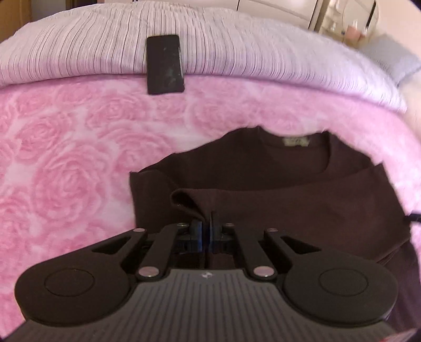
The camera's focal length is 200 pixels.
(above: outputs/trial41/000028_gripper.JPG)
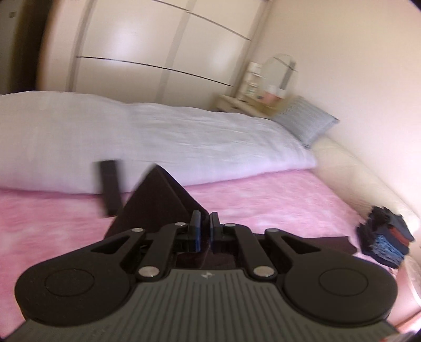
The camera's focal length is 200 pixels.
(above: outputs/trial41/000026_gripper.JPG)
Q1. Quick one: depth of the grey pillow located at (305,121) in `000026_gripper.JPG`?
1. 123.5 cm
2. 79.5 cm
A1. 1

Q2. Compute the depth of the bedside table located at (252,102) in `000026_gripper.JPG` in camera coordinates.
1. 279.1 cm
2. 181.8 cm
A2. 2

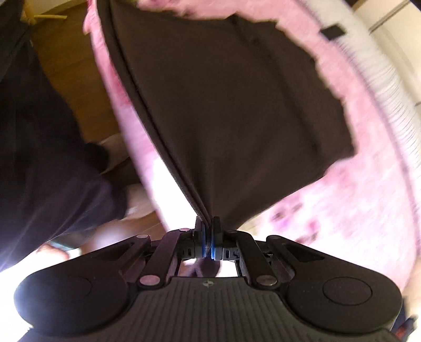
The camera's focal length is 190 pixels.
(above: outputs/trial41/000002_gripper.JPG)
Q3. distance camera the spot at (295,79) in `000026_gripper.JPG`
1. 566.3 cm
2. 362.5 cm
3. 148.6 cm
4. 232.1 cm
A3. 3

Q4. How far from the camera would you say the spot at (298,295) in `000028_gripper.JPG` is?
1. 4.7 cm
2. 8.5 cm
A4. 1

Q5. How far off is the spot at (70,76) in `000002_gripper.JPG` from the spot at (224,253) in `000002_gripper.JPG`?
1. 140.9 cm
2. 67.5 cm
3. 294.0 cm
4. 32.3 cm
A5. 1

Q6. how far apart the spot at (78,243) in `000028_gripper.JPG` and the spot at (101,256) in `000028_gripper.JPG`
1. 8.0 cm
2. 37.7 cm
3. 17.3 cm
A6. 3

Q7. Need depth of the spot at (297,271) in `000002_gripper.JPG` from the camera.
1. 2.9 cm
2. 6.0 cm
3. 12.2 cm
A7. 2

